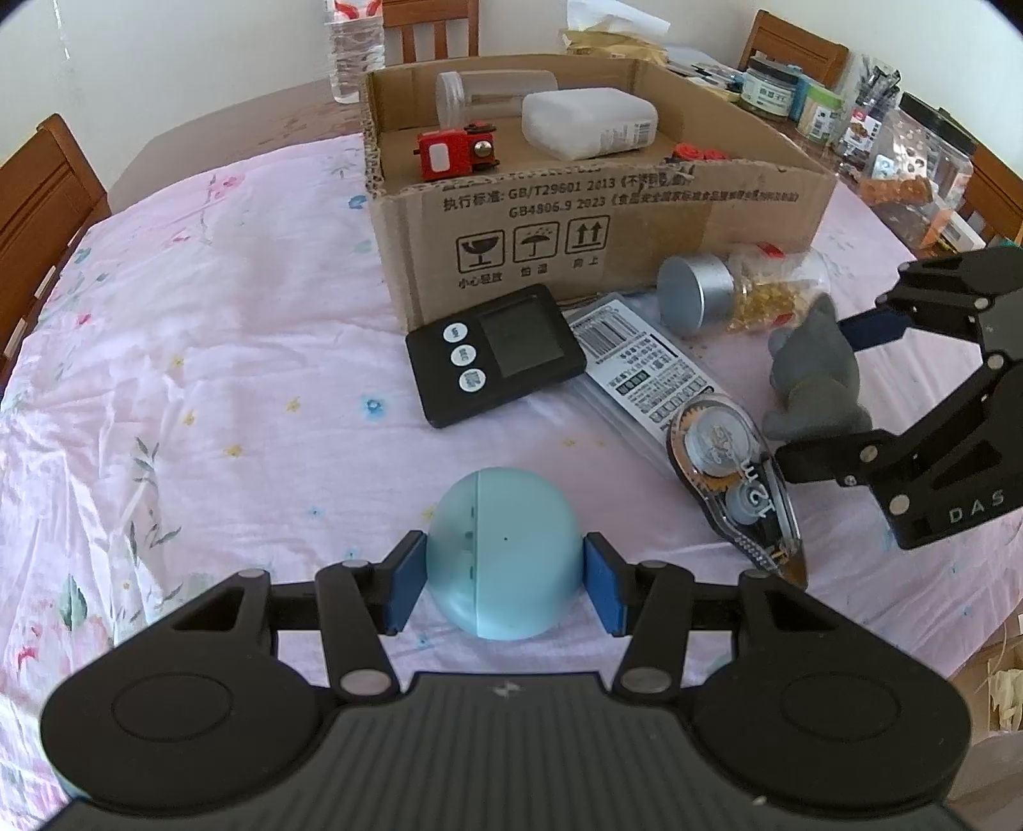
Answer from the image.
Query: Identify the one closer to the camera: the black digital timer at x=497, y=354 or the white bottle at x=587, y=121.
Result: The black digital timer
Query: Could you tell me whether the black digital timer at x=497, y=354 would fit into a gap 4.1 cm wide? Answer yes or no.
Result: No
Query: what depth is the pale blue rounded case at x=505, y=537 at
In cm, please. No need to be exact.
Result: 14 cm
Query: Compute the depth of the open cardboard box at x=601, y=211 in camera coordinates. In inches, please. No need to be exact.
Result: 7 in
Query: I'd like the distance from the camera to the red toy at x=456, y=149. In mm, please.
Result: 249 mm
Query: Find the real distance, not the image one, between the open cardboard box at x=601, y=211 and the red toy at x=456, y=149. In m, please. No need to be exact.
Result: 0.12 m
